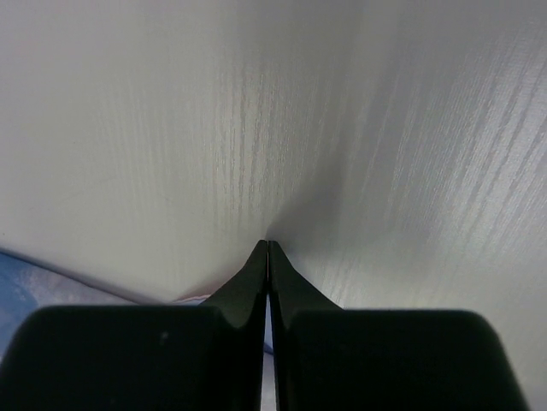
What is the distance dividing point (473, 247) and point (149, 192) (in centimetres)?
13.4

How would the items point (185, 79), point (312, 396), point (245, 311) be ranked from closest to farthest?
point (312, 396), point (245, 311), point (185, 79)

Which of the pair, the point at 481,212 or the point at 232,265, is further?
the point at 232,265

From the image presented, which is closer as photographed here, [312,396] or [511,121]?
[312,396]

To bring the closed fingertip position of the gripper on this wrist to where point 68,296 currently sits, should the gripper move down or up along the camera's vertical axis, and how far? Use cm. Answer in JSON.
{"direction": "down", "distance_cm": 3.7}

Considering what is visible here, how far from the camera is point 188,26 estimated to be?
110mm

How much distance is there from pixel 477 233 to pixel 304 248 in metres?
0.064

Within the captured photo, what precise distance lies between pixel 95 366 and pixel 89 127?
0.138 meters

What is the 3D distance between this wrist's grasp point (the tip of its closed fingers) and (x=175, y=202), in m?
0.046

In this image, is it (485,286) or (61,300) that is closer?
(485,286)

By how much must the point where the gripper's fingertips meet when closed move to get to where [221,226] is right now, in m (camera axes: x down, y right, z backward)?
(-0.010, -0.020, 0.000)

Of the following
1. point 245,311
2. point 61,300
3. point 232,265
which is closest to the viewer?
point 245,311

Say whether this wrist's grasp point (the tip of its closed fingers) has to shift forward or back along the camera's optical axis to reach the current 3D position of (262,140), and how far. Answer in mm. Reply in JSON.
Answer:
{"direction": "back", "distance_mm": 26}

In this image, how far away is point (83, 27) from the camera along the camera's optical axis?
0.121 metres

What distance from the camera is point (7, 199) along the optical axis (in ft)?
0.611

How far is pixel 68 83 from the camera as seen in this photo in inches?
5.32

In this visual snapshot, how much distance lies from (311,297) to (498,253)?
78 millimetres

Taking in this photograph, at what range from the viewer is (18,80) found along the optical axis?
14.2cm

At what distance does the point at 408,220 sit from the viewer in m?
0.123

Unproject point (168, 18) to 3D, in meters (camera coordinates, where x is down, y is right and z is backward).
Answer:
(-0.063, -0.035, -0.111)

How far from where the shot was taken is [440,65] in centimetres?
9.6

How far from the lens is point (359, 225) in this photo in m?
0.130

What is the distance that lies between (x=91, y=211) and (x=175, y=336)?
0.161 meters

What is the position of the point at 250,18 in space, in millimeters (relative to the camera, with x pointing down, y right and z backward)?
(-59, -7, -104)

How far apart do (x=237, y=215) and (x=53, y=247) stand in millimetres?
128

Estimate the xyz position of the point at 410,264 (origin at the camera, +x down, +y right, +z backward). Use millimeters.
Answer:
(22, 54, -131)

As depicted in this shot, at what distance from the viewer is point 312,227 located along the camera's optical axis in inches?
5.35
